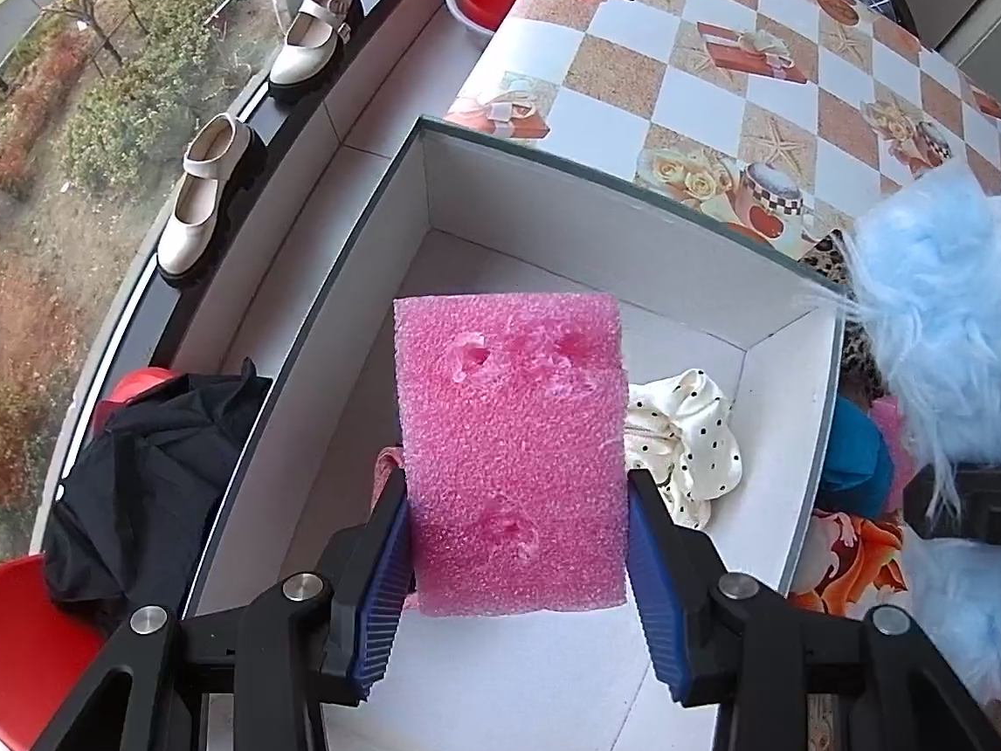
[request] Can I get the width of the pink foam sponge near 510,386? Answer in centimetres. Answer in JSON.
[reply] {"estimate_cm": 4.4}
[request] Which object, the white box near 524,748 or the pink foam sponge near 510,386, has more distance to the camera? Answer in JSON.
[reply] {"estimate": "white box"}
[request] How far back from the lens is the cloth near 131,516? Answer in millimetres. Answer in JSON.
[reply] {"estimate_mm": 373}
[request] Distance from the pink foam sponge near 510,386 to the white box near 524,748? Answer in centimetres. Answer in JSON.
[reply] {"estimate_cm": 23.6}
